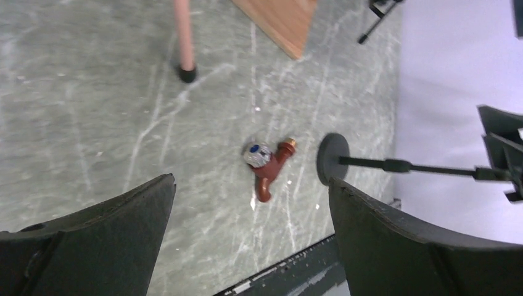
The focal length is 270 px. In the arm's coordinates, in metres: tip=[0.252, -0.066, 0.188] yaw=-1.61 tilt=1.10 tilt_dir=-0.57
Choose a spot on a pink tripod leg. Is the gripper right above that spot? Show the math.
Pink tripod leg: pixel (182, 12)
Spot straight below the gripper: (134, 163)
Gap right in the picture ≈ 0.001 m
Gap up in the picture ≈ 0.125 m
Picture right, in the arm's axes = (cos(yaw), sin(yaw)) = (cos(-1.61), sin(-1.61)) = (-0.039, -0.999)
Picture up, in the arm's axes = (-sin(yaw), cos(yaw)) = (0.999, -0.039)
Move = gap right × picture right + gap up × picture up = 0.001 × (-0.039, -0.999) + 0.125 × (0.999, -0.039) = (0.125, -0.006) m
Goal = tip + move = (0.252, -0.066) + (0.125, -0.006) = (0.377, -0.072) m
Distance to move = √(0.125² + (-0.006)²) = 0.125 m
Lined up (within 0.02 m)? 0.125 ≥ 0.02, so no
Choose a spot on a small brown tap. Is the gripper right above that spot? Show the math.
Small brown tap: pixel (267, 172)
Spot straight below the gripper: (134, 163)
Gap right in the picture ≈ 0.170 m
Gap up in the picture ≈ -0.015 m
Picture right, in the arm's axes = (cos(yaw), sin(yaw)) = (cos(-1.61), sin(-1.61)) = (-0.039, -0.999)
Picture up, in the arm's axes = (-sin(yaw), cos(yaw)) = (0.999, -0.039)
Move = gap right × picture right + gap up × picture up = 0.170 × (-0.039, -0.999) + (-0.015) × (0.999, -0.039) = (-0.022, -0.169) m
Goal = tip + move = (0.252, -0.066) + (-0.022, -0.169) = (0.230, -0.235) m
Distance to move = √((-0.022)² + (-0.169)²) = 0.170 m
Lined up (within 0.02 m)? 0.170 ≥ 0.02, so no
